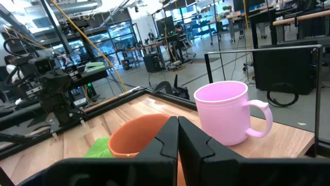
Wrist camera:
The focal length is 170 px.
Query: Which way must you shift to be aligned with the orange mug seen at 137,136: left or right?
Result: Left
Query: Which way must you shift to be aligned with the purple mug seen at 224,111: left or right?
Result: Right
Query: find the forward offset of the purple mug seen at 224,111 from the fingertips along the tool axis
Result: 124 millimeters
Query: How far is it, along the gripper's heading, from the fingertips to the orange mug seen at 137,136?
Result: 115 millimeters
